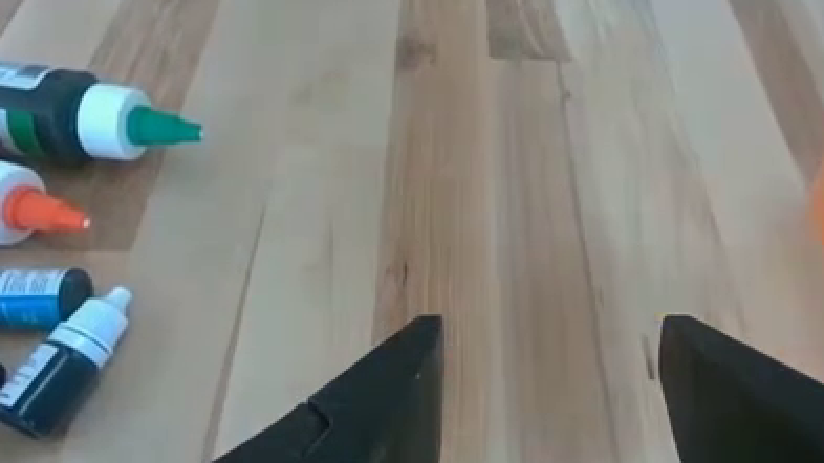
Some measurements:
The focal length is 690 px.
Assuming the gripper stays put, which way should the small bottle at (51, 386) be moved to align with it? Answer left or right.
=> Right.
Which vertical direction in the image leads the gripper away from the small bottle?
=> Up.
